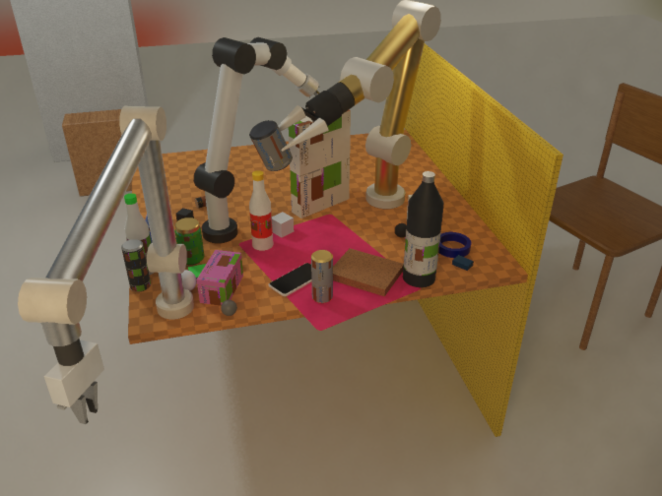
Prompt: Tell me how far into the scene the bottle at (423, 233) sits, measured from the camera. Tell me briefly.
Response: About 1.59 metres.

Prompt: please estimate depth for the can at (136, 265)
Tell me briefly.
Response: Somewhere near 1.62 metres.

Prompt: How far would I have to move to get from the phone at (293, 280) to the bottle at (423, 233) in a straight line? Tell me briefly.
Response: Around 0.37 metres, point to point.

